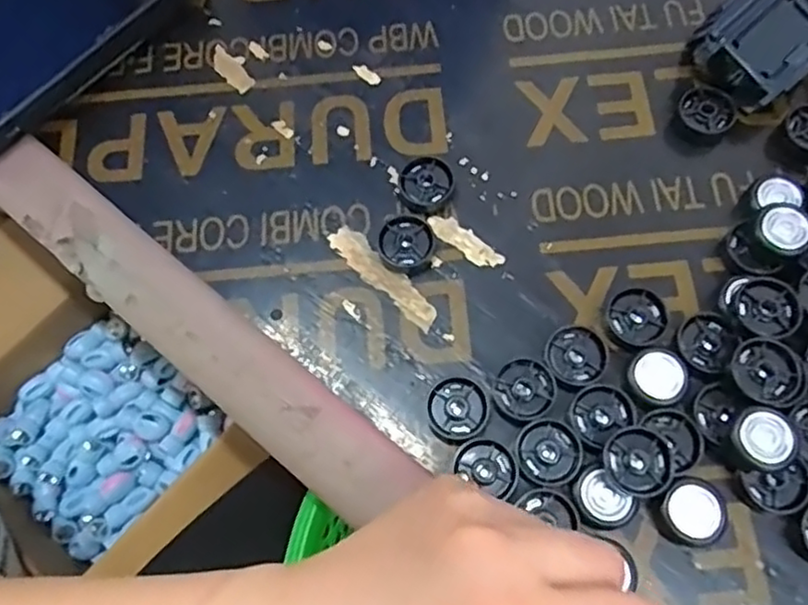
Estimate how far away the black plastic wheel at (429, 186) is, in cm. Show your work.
Opposite edges: (427, 156), (427, 216)
Real span ≈ 2.6 cm
Apparent span = 216 - 156 = 60 px
Focal length ≈ 660 px
Depth = focal length * real span / apparent span = 660 * 2.6 / 60 = 28.6 cm
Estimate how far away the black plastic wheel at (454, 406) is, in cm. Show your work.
Opposite edges: (458, 377), (458, 443)
Real span ≈ 2.6 cm
Apparent span = 443 - 377 = 66 px
Depth = focal length * real span / apparent span = 660 * 2.6 / 66 = 26.0 cm
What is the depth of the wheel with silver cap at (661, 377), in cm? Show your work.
Opposite edges: (627, 377), (688, 377)
Real span ≈ 2.3 cm
Apparent span = 688 - 627 = 61 px
Depth = focal length * real span / apparent span = 660 * 2.3 / 61 = 24.9 cm
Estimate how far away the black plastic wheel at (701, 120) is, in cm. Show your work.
Opposite edges: (673, 119), (737, 119)
Real span ≈ 2.9 cm
Apparent span = 737 - 673 = 64 px
Depth = focal length * real span / apparent span = 660 * 2.9 / 64 = 29.9 cm
